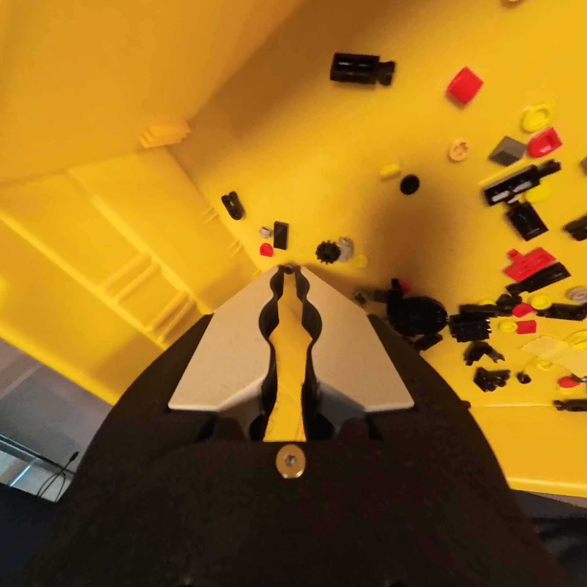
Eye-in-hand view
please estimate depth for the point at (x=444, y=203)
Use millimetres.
109
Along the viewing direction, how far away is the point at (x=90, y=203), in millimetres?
97
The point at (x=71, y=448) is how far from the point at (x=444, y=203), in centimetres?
287.9
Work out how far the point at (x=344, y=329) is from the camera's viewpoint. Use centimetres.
9.0
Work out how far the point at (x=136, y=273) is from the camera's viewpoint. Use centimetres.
10.4
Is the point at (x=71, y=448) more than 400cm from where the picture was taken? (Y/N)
N
